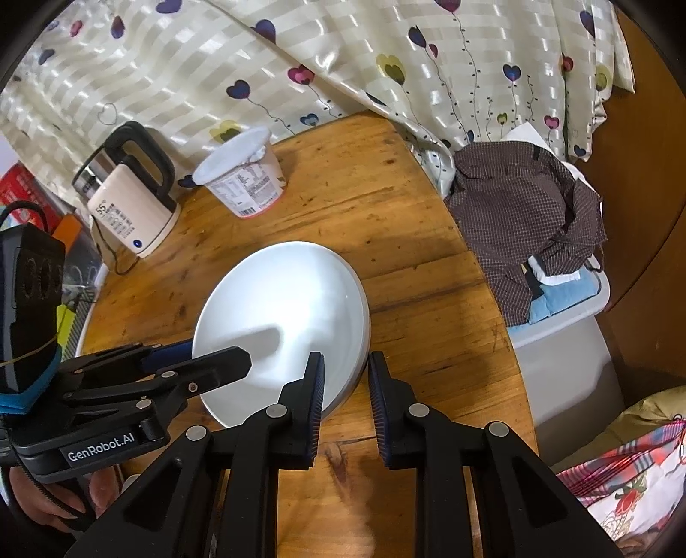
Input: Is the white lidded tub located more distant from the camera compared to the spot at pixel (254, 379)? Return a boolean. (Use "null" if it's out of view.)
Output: True
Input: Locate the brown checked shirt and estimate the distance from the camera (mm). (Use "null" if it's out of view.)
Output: (527, 206), 392 millimeters
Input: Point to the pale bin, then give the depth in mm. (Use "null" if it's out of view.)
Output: (565, 338), 666 millimeters
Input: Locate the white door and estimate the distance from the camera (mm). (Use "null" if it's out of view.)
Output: null
